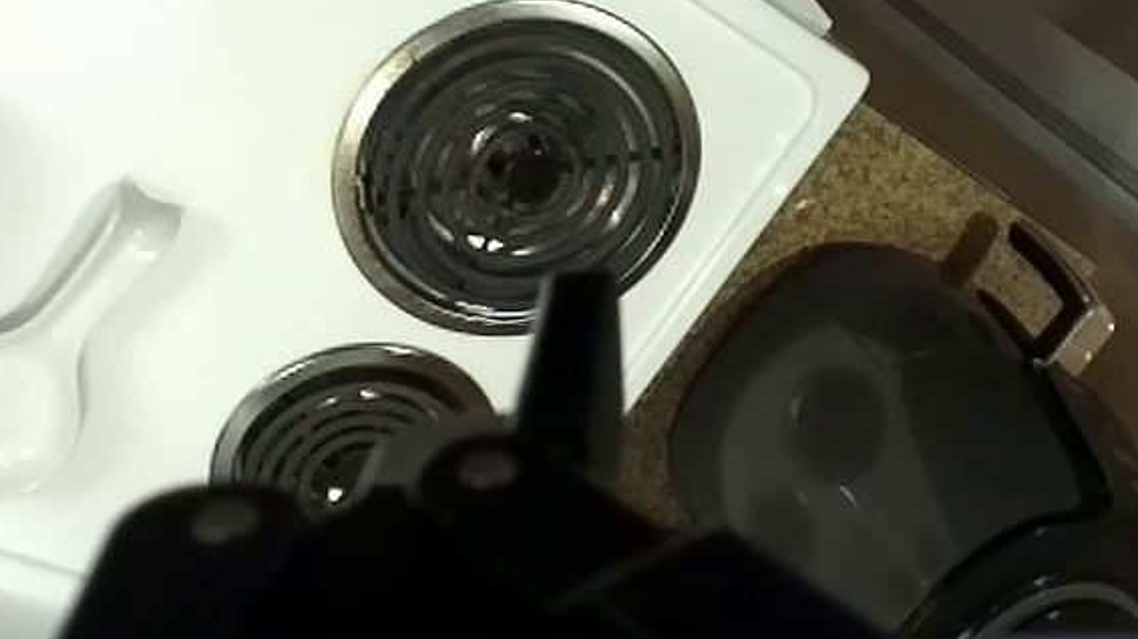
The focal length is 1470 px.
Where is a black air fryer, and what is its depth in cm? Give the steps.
Location: (899, 445)
Opposite edges: (674, 478), (1120, 429)
Size in pixels = √((1120 − 674)² + (478 − 429)²) = 449 px
Real size ≈ 32.4 cm
Distance from the camera = focal length × real size ÷ size in pixels = 1470 × 32.4 ÷ 449 = 106.1 cm
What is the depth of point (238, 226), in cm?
90.8
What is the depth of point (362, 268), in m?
0.95
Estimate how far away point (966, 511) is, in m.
0.92
